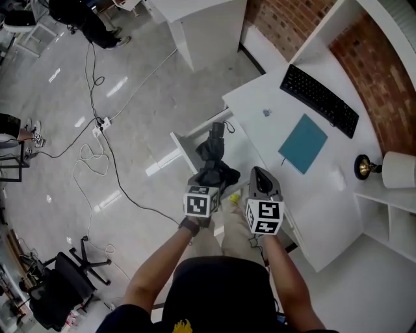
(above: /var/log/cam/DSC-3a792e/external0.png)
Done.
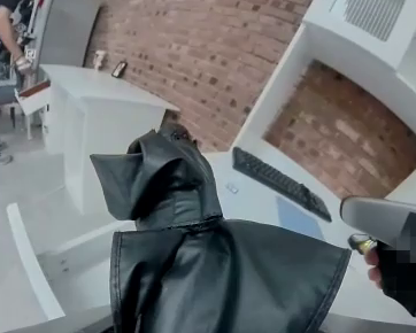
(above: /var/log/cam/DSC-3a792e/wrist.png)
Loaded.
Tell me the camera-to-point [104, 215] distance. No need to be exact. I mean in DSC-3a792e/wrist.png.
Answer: 99 cm
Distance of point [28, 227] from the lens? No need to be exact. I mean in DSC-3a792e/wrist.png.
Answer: 65 cm
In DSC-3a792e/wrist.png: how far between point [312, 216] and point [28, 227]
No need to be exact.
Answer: 137 cm
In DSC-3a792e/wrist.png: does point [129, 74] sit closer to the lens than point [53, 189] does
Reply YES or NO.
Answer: NO
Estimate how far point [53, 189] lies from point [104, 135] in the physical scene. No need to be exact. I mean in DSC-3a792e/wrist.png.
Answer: 68 cm
